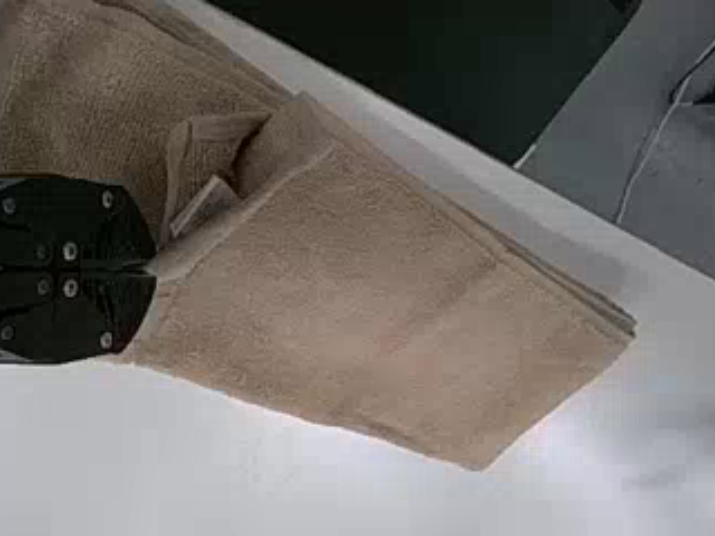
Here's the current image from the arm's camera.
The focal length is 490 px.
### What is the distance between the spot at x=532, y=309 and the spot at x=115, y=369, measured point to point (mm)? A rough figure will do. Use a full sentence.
The distance from the spot at x=532, y=309 to the spot at x=115, y=369 is 267 mm.

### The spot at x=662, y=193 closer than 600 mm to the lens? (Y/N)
N.

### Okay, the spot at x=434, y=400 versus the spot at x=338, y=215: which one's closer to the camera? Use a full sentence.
Of the spot at x=434, y=400 and the spot at x=338, y=215, the lower depth value goes to the spot at x=338, y=215.

